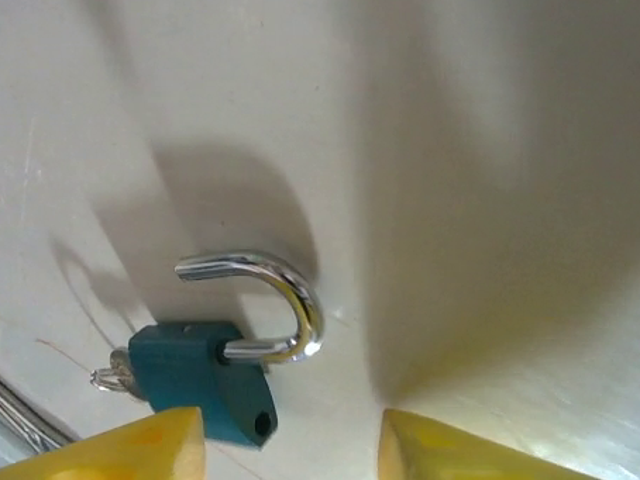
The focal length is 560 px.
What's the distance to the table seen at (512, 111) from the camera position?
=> 0.055m
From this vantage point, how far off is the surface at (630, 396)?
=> 0.068m
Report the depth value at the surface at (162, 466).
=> 0.069m
